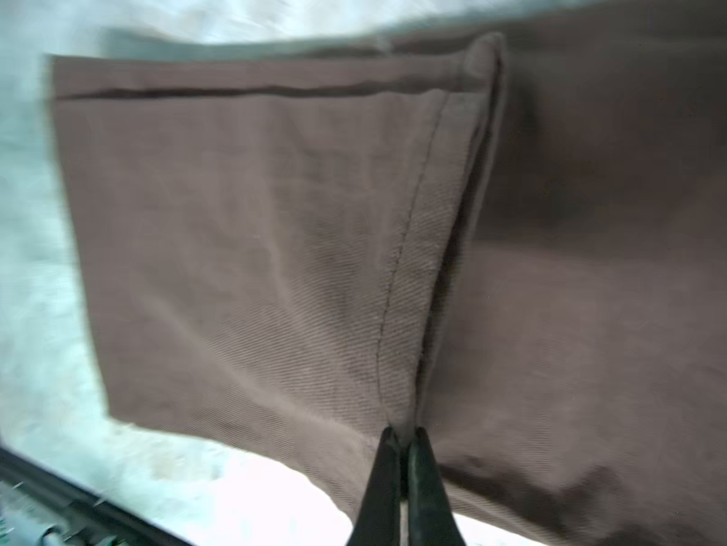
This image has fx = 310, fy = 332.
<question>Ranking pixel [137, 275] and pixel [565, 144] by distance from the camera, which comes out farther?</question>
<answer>pixel [137, 275]</answer>
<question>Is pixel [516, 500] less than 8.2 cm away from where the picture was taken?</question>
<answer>No</answer>
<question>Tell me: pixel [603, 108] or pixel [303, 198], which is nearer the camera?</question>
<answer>pixel [603, 108]</answer>
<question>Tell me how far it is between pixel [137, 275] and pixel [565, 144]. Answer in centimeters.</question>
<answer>25.7</answer>
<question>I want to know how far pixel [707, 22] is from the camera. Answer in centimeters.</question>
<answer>9.4</answer>
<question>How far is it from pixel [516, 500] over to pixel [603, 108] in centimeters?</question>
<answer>17.0</answer>
